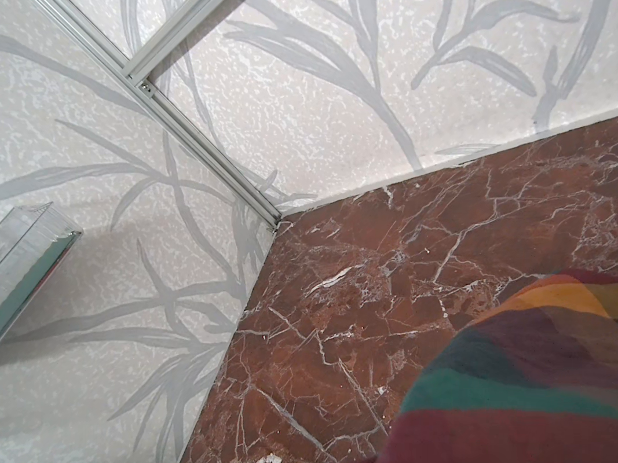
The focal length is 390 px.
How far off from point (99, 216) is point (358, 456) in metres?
0.578

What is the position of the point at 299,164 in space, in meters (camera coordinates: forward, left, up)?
(0.831, 0.019, 0.125)

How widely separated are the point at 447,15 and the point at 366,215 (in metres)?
0.309

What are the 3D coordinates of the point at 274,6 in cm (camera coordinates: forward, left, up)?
(60.2, 4.8, 29.8)

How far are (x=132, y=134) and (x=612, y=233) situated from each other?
0.780m

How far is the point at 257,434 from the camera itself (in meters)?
0.567

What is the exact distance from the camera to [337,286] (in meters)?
0.649

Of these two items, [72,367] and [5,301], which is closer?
[5,301]

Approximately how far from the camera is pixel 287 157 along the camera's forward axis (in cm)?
82.7

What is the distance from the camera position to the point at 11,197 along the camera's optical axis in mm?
635

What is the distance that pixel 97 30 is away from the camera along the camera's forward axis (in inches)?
29.27

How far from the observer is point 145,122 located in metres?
0.808

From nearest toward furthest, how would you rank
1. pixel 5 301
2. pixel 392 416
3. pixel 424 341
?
pixel 392 416 < pixel 424 341 < pixel 5 301

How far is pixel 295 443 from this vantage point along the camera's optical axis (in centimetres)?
51.5

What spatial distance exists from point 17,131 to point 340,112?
1.691 ft

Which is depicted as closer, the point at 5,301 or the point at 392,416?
the point at 392,416

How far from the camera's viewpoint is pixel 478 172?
594mm

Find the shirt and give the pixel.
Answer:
[567, 407]
